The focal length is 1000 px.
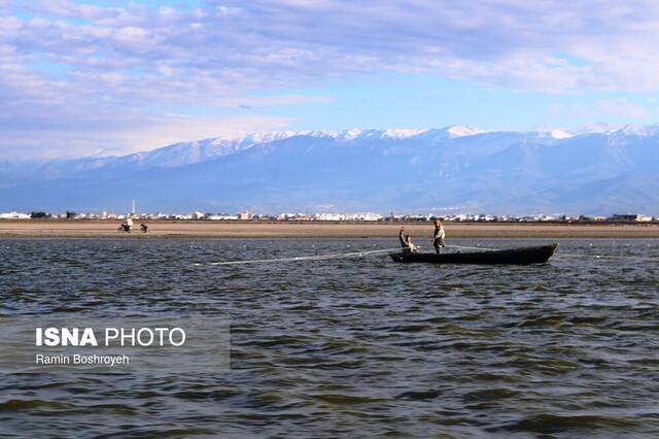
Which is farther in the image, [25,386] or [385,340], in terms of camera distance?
[385,340]

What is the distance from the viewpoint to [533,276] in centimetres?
3850

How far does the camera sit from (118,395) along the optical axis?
48.2 feet

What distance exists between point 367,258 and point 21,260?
18.3 meters

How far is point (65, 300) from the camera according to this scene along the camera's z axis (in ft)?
91.7

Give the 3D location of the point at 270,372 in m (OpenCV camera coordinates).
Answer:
(-0.97, 2.52, 16.42)

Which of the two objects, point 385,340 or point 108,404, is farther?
point 385,340

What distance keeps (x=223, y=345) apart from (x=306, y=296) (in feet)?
35.4

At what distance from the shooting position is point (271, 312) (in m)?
25.1

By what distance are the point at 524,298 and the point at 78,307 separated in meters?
12.6

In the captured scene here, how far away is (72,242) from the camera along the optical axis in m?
77.7

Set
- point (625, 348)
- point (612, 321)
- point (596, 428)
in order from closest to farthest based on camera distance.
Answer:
point (596, 428) → point (625, 348) → point (612, 321)

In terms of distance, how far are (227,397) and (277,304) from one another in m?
12.7

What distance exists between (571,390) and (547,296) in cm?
1470

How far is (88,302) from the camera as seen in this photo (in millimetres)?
27422

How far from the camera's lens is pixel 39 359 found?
57.0 ft

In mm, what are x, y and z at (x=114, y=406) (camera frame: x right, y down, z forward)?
(-3007, 2618, 13977)

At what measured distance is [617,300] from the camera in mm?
28172

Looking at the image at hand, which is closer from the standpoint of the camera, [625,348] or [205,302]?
[625,348]

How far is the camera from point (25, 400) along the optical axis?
14203 millimetres

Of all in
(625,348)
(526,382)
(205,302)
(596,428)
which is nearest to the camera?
(596,428)

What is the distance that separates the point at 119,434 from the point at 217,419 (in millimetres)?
1360

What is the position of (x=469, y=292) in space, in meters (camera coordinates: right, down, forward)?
(4.38, 2.28, 31.33)
